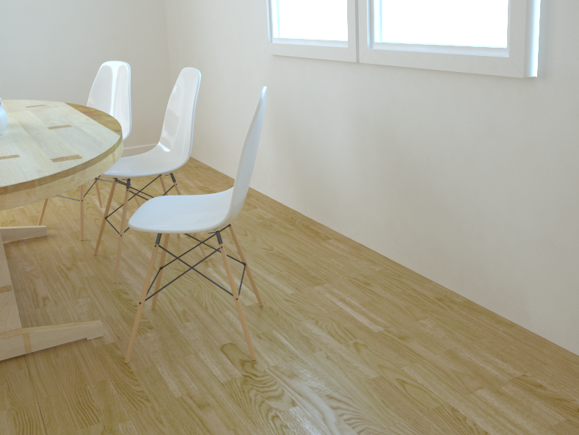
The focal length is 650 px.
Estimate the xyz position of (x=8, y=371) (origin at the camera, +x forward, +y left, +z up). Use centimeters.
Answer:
(225, 96, -52)

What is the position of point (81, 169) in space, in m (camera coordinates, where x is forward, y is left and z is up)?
(1.98, 0.64, 0.15)

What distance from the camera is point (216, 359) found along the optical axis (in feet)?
7.46

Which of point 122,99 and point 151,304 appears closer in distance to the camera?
point 151,304

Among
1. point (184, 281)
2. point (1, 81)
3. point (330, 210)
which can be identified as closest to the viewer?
point (184, 281)

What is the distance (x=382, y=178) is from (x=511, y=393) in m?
1.21

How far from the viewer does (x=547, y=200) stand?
2177 millimetres

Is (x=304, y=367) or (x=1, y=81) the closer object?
(x=304, y=367)

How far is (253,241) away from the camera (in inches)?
132

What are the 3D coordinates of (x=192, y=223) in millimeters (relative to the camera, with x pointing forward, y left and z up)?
(2264, 337, -18)

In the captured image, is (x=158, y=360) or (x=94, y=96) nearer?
(x=158, y=360)

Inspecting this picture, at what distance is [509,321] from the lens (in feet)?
8.02

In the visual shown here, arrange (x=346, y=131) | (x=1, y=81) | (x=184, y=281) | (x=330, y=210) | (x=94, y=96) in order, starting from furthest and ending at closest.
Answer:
(x=1, y=81) > (x=94, y=96) > (x=330, y=210) > (x=346, y=131) > (x=184, y=281)

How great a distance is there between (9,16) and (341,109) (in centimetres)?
292

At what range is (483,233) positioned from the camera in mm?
2476

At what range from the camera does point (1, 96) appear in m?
4.76

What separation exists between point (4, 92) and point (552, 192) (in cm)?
407

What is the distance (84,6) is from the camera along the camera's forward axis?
16.0 feet

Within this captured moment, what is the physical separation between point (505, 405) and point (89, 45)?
13.7 feet

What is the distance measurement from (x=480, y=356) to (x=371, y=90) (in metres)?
1.27

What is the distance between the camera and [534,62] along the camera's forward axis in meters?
2.10

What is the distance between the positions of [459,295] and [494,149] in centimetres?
65

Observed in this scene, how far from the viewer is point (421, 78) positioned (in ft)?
8.52
